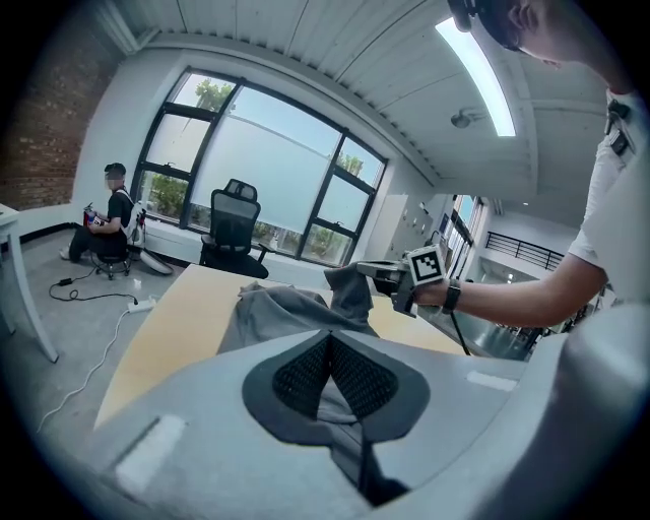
Quick one: depth of the spot at (282,207) (m)? about 2.00 metres
Who is nearer to the camera, the spot at (218,220) or the spot at (343,203)? the spot at (218,220)
I'd like the distance from the camera to the spot at (311,264). In m, please. about 2.31 metres
Can you tell if the spot at (347,310) is more than 0.2 metres away from the camera? Write 1 for yes and 0 for no. 1
Guess how far the spot at (234,331) is from the lens. In m, please. about 0.23 metres
What depth would a depth sensor at the camera report for the spot at (316,145) (m)? about 1.91 metres
